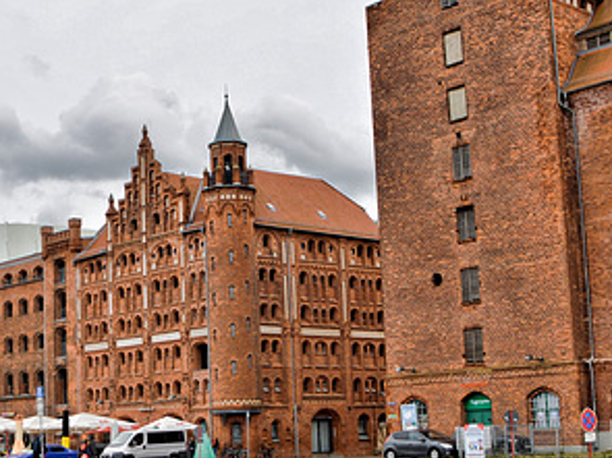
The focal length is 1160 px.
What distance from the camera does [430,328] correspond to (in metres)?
56.6

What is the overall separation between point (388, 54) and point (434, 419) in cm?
1837

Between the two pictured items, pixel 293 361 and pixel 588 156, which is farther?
pixel 293 361

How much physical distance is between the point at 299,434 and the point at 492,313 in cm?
2803

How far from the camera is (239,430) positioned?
7680 cm

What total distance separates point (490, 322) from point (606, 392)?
6241 mm

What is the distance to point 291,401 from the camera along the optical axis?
78.8 m

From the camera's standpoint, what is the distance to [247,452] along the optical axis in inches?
2957

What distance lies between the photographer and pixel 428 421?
186 ft

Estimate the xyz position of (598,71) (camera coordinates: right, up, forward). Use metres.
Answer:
(12.98, 7.01, 52.12)

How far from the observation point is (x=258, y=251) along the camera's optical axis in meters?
79.8

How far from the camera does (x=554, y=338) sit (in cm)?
5134

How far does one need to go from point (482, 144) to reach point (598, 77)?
6186 mm

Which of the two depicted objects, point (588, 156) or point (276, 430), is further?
point (276, 430)

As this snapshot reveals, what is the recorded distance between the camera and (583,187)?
52.3 meters

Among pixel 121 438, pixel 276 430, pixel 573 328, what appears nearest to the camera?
pixel 573 328

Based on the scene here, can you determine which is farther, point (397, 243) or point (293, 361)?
point (293, 361)

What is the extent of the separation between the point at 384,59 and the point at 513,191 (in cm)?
1077

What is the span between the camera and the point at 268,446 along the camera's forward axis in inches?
3015

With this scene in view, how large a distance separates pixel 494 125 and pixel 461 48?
4.44m

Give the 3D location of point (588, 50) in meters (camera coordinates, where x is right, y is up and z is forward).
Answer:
(13.02, 8.24, 54.13)

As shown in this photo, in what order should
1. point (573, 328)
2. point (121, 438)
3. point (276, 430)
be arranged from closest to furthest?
point (573, 328), point (121, 438), point (276, 430)

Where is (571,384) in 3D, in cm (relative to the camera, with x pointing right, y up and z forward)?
(1139, -667, 5062)
